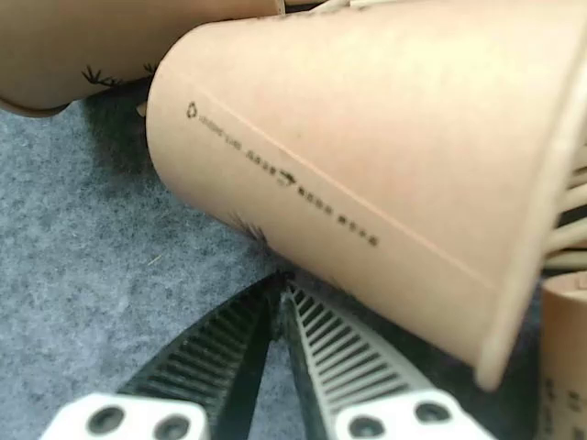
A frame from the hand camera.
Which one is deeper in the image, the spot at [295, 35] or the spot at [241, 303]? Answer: spot at [241, 303]
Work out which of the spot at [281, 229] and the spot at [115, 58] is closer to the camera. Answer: spot at [281, 229]
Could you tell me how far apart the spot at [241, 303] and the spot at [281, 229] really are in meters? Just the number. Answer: 0.04
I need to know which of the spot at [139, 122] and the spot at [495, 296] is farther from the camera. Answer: spot at [139, 122]
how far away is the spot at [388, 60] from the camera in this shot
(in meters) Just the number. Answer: 0.07
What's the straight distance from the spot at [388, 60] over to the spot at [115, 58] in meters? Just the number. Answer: 0.09
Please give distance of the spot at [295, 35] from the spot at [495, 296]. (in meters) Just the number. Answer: 0.06
